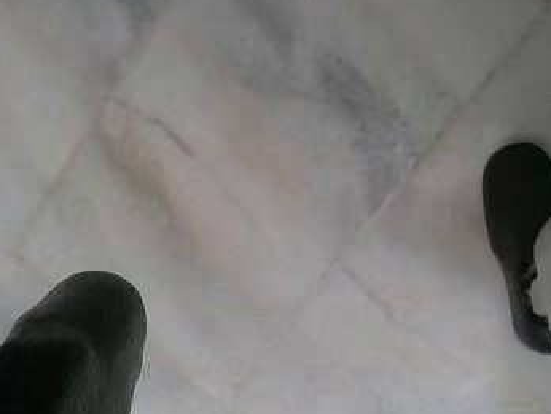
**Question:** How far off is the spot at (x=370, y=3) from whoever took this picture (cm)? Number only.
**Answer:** 59.4

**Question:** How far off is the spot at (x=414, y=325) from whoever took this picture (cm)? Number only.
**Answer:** 59.5

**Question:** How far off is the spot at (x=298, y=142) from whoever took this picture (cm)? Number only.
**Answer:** 60.7

